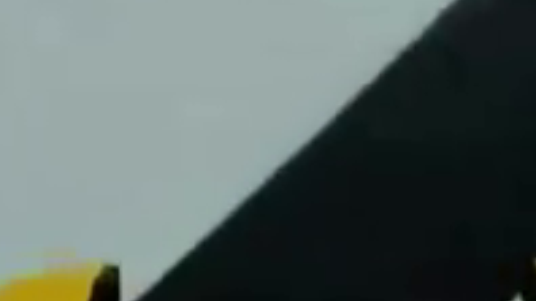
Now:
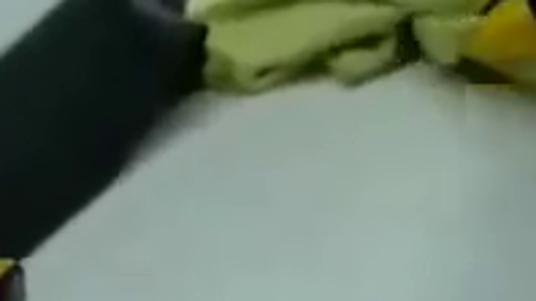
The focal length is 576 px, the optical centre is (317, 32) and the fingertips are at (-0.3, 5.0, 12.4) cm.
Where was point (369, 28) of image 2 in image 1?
out of view
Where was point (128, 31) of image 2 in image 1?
out of view
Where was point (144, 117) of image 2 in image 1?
out of view
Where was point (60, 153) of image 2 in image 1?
out of view
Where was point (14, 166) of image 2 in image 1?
[505, 155]
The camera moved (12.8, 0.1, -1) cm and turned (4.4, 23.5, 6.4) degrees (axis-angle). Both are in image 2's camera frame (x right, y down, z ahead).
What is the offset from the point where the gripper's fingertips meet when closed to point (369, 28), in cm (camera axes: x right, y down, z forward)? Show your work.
In image 1: out of view, so can't triangulate
Estimated depth: about 31.4 cm
Right of the camera = (x - centre x) * depth / focal length = (369 - 317) * 31.4 / 576 = 2.8 cm
Down from the camera = (y - centre y) * depth / focal length = (28 - 32) * 31.4 / 576 = -0.2 cm
From the fingertips = (right, down, depth) - fingertips = (2.8, -0.2, 31.4) - (-0.3, 5.0, 12.4) = (3.1, -5.2, 19.0) cm
Is that point where the fingertips would close? no
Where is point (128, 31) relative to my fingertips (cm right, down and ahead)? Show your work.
In image 1: out of view, so can't triangulate
Estimated depth: about 30.9 cm
Right of the camera: about -10.5 cm
Down from the camera: about -0.1 cm
From the fingertips = (right, down, depth) - fingertips = (-10.5, -0.1, 30.9) - (-0.3, 5.0, 12.4) = (-10.2, -5.1, 18.5) cm
Is that point where the fingertips would close? no
